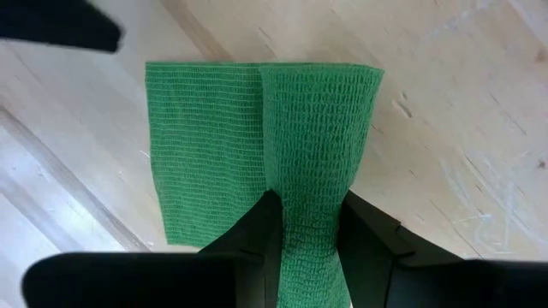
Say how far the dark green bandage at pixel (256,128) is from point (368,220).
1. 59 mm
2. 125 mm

1

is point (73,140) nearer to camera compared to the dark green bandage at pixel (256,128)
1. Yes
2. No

2

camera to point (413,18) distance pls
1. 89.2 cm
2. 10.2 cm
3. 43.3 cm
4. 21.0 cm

2

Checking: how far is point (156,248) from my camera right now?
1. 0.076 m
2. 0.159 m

2

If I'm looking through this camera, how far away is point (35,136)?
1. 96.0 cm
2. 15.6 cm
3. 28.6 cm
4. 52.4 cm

2

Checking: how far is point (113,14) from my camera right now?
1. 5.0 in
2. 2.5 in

1

